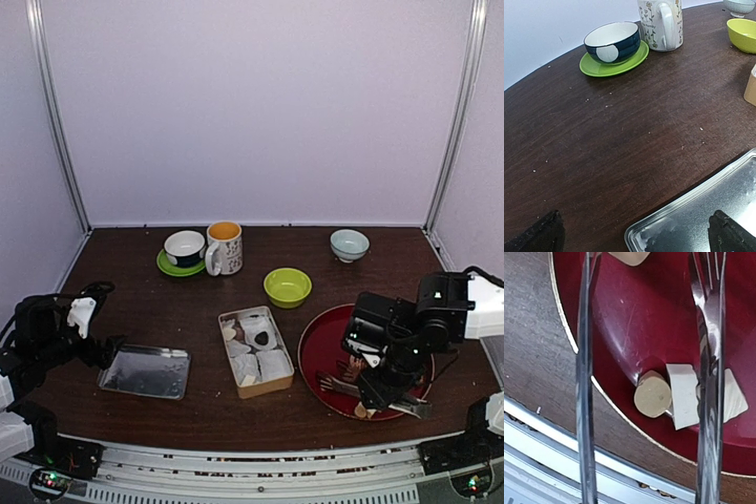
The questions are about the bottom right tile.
The distance from the camera to the chocolate at (653, 395) comes out to 15.6 centimeters.
Side to side, the width of the chocolate at (653, 395) is about 2.4 centimeters.
The range from the camera to the red plate at (649, 317) is 15.7 centimeters.
